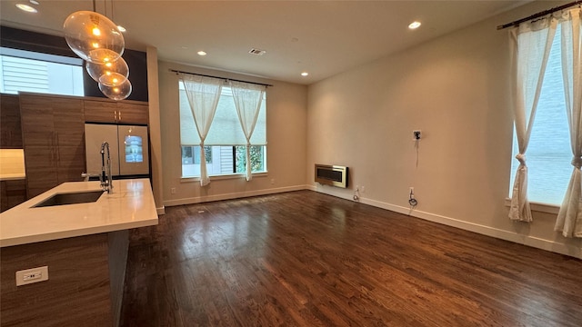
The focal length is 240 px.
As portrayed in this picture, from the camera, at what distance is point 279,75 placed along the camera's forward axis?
5.86 m

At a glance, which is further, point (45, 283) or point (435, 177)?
point (435, 177)

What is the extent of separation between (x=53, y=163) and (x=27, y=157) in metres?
0.27

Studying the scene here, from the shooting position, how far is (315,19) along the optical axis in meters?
3.21

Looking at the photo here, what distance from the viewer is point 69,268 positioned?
1218 millimetres

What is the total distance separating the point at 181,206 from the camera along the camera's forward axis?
4.98 meters

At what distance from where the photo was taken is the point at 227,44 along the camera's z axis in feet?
13.1

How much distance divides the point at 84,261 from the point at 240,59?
4.35 m

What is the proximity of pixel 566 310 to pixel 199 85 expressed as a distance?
19.5 ft

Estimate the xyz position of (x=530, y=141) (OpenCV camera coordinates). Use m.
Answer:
(2.97, -0.28, 2.94)

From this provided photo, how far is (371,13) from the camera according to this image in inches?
120

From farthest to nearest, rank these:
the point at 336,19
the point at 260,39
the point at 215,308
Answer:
the point at 260,39 → the point at 336,19 → the point at 215,308

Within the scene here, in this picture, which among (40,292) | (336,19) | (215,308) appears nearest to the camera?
(40,292)

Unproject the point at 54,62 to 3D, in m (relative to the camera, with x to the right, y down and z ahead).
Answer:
(-3.89, -1.66, 3.89)

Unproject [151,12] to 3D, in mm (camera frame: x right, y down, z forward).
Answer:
(-1789, -1941, 3037)

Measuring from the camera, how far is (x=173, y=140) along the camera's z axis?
196 inches

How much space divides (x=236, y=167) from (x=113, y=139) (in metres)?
2.60

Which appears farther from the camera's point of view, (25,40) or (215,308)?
(25,40)

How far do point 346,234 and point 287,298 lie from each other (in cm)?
163

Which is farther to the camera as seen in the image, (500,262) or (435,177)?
(435,177)

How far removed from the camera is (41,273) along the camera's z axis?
1161mm

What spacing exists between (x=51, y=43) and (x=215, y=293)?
15.2 feet

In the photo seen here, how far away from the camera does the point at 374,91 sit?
4.87 meters
